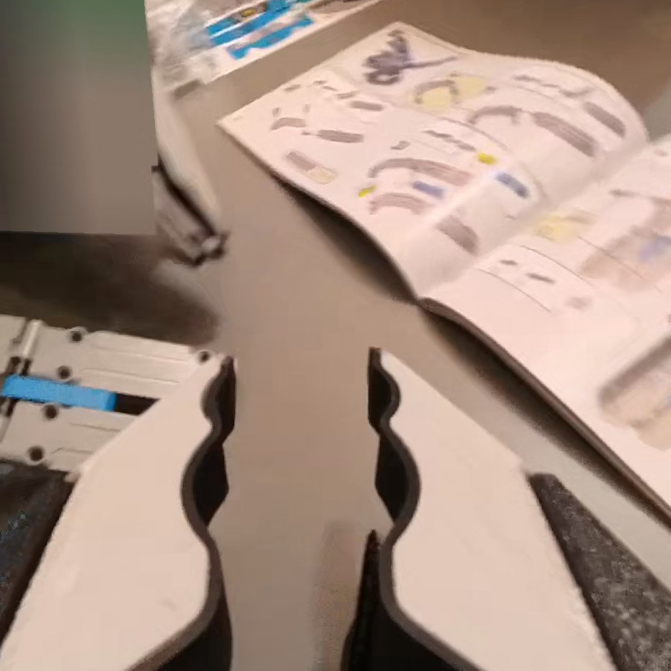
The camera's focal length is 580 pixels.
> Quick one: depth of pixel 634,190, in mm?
237 mm, roughly.
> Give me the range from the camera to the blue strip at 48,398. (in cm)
19.7 cm, roughly.
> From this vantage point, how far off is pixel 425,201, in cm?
Roughly 24.7 cm.
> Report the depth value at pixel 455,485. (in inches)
3.5 in or so.
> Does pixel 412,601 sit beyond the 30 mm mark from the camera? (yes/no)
yes
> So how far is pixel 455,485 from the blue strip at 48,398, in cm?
roughly 16.2 cm
